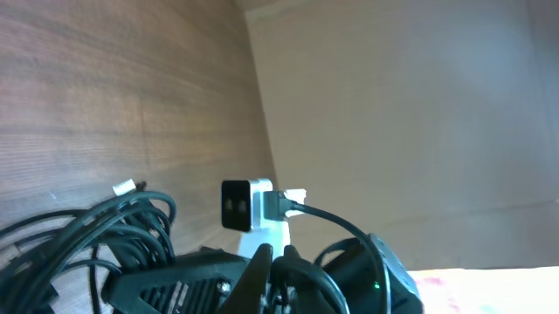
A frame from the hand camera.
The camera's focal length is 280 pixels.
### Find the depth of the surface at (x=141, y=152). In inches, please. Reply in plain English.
Estimated at 13.9 inches.

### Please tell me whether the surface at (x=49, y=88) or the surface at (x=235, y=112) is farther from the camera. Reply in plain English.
The surface at (x=235, y=112), I'd say.

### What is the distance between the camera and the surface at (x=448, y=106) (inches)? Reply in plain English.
It's about 26.9 inches away.

